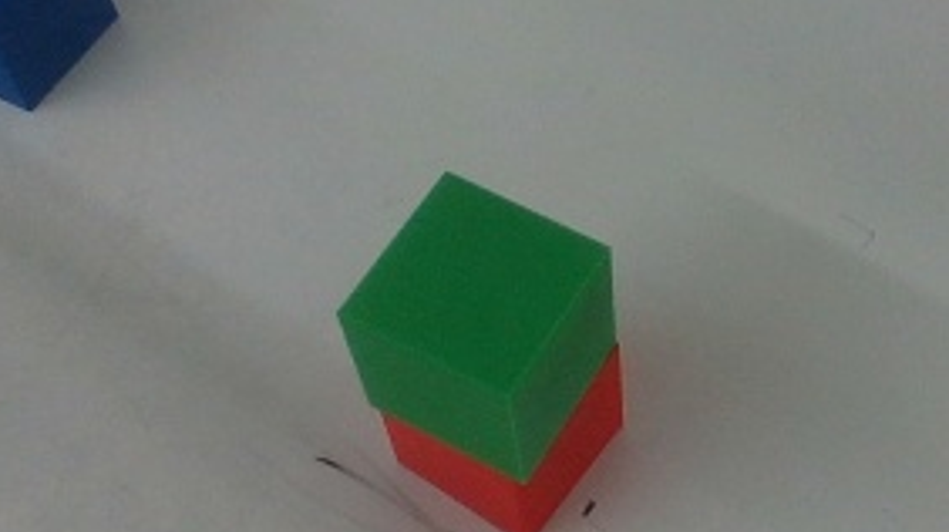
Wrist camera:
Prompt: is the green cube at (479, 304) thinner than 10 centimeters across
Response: Yes.

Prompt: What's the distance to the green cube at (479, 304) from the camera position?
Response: 38.1 centimeters.

